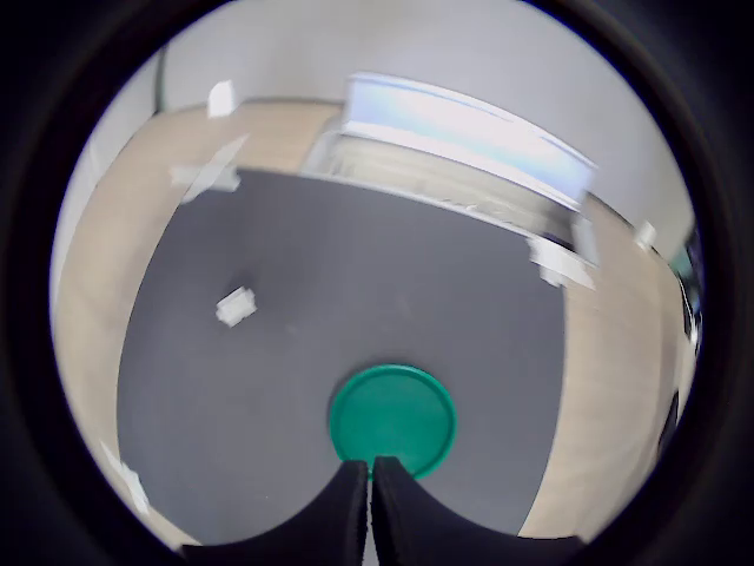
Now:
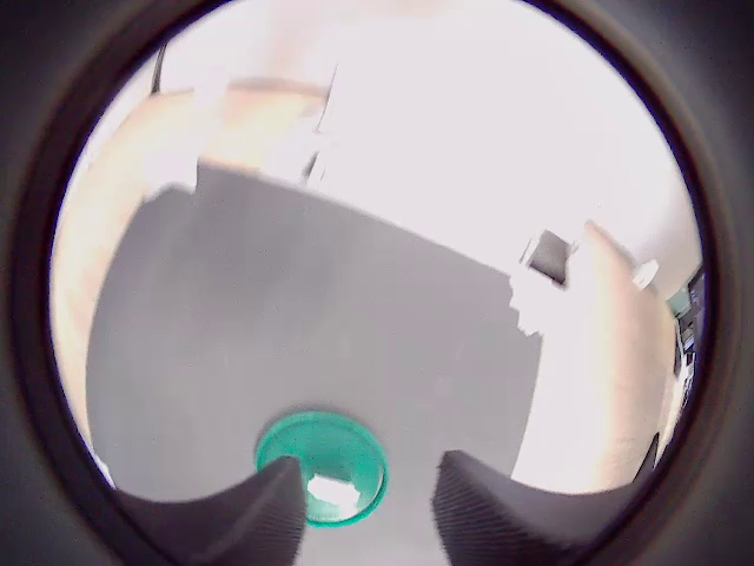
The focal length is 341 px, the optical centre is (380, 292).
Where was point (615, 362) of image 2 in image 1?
[629, 310]
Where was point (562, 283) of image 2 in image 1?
[570, 248]
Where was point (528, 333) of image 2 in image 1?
[550, 283]
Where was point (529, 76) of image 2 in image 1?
[515, 67]
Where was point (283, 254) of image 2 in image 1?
[334, 233]
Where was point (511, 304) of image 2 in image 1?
[533, 260]
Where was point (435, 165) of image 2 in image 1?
[448, 153]
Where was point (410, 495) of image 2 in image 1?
[475, 439]
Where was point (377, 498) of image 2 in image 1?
[447, 443]
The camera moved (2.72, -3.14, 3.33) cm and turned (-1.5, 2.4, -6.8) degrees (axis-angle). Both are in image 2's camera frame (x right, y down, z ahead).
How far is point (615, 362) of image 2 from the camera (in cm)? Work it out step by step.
Match in image 1: (629, 310)
Lens distortion: too large to triangulate
Estimated depth ≈ 27.4 cm
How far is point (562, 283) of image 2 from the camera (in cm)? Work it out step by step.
Match in image 1: (570, 248)
Lens distortion: too large to triangulate
Estimated depth ≈ 29.7 cm
